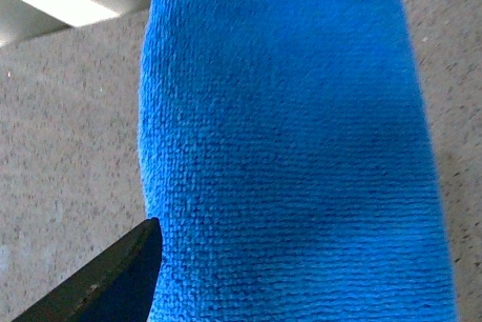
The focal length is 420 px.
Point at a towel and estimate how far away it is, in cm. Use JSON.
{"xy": [289, 205], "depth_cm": 13.6}
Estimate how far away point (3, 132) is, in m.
0.40
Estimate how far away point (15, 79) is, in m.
0.41
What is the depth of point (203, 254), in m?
0.13
